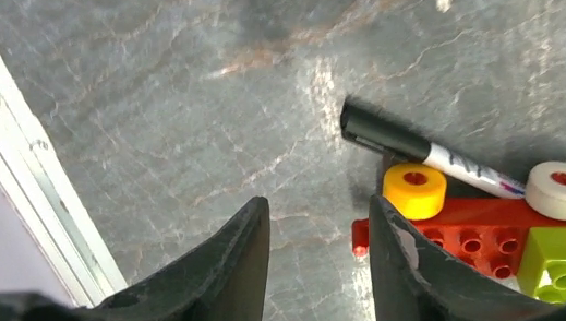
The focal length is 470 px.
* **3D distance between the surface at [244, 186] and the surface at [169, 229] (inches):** 2.0
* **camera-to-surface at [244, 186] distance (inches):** 9.1
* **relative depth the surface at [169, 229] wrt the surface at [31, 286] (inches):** -2.7
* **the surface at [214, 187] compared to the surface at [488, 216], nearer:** surface at [488, 216]
